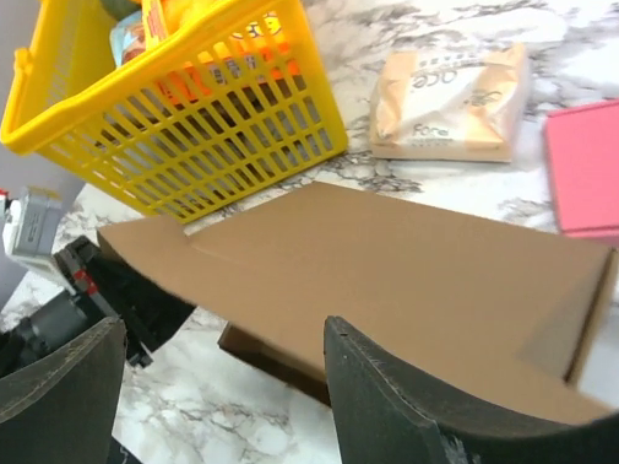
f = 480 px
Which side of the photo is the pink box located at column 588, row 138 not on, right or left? Left.
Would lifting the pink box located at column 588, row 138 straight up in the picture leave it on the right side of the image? Yes.
